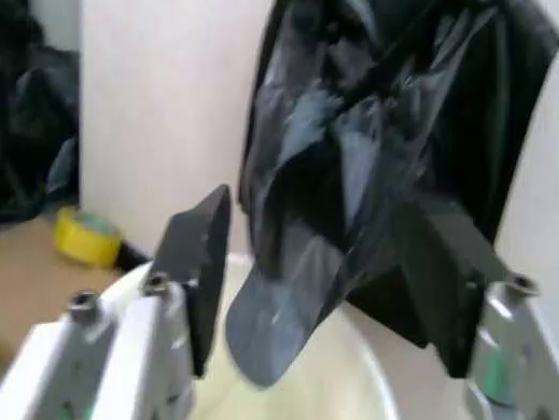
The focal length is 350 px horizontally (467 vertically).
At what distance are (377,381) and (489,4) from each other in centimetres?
27.3

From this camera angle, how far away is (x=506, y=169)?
1.080 ft

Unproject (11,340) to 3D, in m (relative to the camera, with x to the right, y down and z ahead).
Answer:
(-0.393, 0.144, 0.499)

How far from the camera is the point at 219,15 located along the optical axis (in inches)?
21.06

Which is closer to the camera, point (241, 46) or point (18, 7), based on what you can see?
point (241, 46)

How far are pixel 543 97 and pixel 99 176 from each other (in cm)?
75.8

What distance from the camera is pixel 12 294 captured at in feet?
1.82

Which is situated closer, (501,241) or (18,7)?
(501,241)

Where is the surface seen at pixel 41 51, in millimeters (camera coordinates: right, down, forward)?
(-604, -302, 860)

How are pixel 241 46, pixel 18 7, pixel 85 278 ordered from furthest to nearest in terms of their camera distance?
pixel 18 7, pixel 85 278, pixel 241 46

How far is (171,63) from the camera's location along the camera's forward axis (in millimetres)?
593

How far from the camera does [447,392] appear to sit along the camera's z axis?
0.50 meters

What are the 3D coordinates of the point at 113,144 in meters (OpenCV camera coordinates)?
(-0.336, -0.099, 0.697)

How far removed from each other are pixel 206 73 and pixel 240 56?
69mm

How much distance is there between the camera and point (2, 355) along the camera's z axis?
511mm

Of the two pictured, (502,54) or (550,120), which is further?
(550,120)

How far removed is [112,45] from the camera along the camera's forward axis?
0.64m

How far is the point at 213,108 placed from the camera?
22.60 inches

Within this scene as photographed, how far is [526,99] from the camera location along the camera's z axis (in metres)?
0.31

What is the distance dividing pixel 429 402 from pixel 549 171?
0.937 feet

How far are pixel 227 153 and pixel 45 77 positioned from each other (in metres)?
0.57

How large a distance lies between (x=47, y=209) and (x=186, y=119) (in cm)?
45.0

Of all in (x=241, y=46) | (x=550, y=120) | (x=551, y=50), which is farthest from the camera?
(x=241, y=46)
